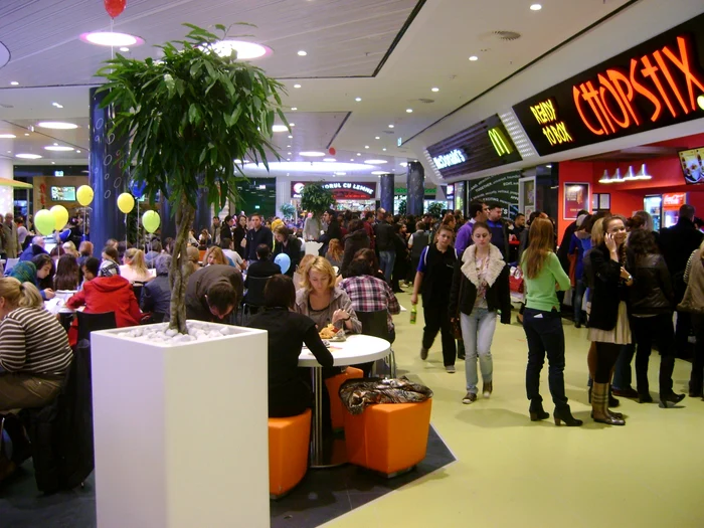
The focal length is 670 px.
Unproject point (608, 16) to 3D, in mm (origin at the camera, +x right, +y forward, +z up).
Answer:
(2667, 6922, 2568)

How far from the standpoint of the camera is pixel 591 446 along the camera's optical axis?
4.47 metres

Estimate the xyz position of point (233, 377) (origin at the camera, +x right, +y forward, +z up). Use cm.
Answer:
(-46, 262, -45)

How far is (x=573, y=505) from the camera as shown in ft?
11.7

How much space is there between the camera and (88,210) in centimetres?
2183

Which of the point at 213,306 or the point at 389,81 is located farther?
the point at 389,81

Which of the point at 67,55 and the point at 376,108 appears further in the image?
the point at 376,108

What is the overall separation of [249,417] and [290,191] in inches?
1284

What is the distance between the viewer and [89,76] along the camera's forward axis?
10.6 meters

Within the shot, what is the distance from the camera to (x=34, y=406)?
12.0 feet

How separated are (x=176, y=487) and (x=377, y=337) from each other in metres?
2.56

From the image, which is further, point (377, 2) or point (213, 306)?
point (377, 2)

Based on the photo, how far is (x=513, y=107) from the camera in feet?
35.6

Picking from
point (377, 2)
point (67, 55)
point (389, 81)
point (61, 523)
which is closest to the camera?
point (61, 523)

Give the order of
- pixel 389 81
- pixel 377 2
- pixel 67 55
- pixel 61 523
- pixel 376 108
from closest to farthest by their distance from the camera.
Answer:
1. pixel 61 523
2. pixel 377 2
3. pixel 67 55
4. pixel 389 81
5. pixel 376 108

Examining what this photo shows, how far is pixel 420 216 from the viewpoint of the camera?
17.8 m

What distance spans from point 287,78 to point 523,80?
3.64 meters

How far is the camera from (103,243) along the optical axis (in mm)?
10930

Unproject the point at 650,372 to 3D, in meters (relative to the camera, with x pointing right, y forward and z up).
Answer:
(2.87, 6.41, -1.04)

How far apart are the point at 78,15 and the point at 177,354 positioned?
6.11m

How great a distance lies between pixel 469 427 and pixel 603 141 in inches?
211

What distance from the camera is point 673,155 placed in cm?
1047

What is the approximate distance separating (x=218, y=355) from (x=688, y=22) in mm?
5525
